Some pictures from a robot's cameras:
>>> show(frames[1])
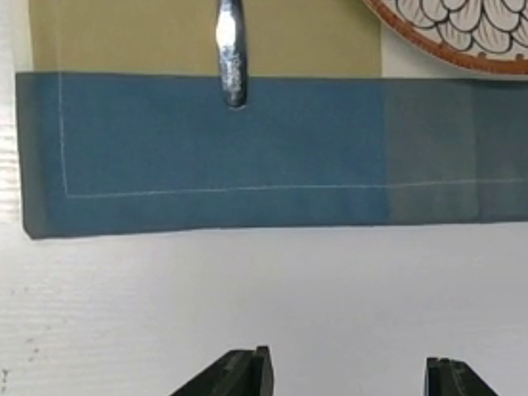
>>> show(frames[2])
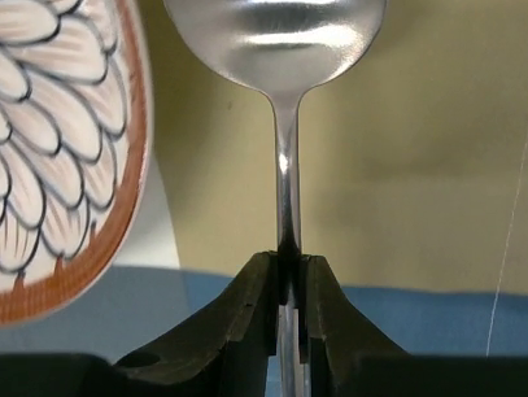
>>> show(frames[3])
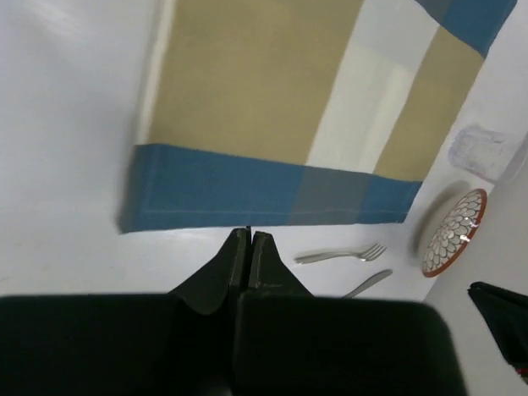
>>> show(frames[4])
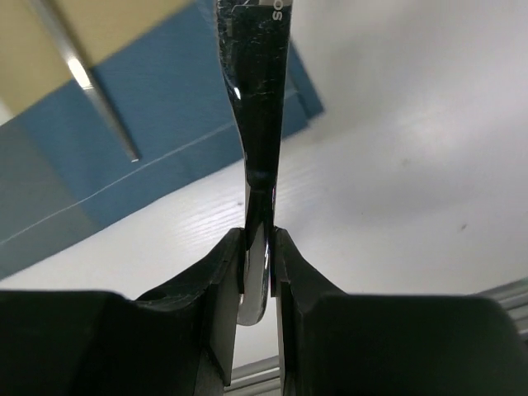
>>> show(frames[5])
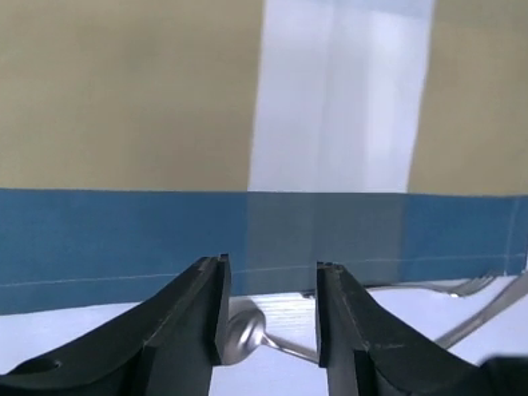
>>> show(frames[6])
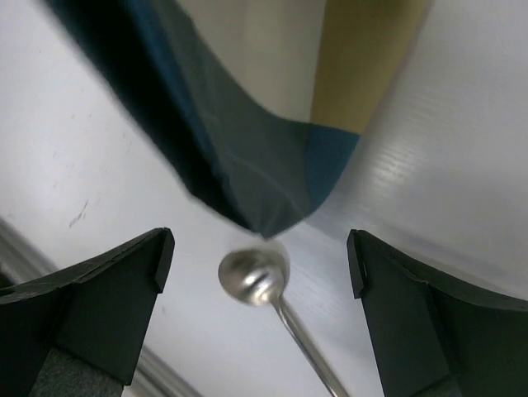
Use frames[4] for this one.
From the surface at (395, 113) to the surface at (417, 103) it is 1.2 centimetres.
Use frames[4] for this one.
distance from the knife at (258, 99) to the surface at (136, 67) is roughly 9.0 centimetres
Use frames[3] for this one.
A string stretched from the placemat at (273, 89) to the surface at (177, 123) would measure 9.4 centimetres.
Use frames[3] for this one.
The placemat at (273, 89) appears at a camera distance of 30.4 centimetres.
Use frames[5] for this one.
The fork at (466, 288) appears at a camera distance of 47.6 centimetres.
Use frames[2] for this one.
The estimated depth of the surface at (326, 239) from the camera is 18.6 centimetres.
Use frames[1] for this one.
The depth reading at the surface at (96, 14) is 40.1 centimetres.
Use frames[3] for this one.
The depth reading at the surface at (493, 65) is 51.4 centimetres.
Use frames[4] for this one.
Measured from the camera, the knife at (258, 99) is 10.8 centimetres away.
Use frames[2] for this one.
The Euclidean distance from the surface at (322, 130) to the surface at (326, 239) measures 4.3 centimetres.
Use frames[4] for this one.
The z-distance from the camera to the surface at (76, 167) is 18.8 centimetres.
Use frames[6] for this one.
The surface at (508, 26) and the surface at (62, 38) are 39.3 centimetres apart.
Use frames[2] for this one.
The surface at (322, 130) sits 16.6 centimetres from the camera.
